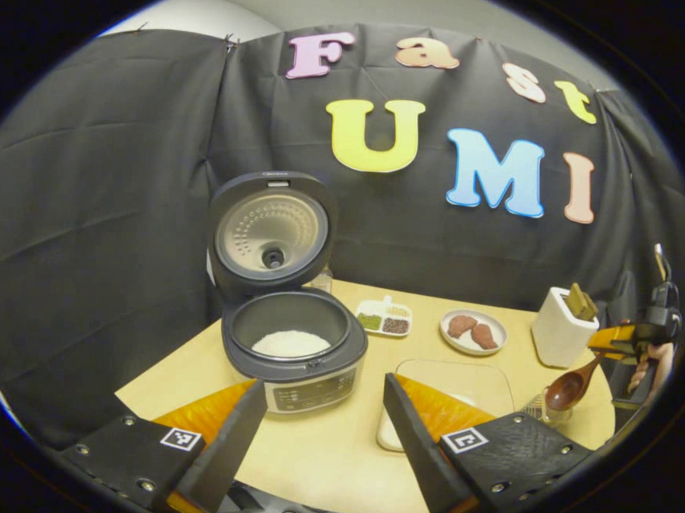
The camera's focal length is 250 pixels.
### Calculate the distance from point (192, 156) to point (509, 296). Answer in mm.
1414 mm

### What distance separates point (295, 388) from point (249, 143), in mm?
940 mm

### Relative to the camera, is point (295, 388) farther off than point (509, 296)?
No

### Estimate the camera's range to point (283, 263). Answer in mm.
471 mm

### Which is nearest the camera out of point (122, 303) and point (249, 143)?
Point (122, 303)

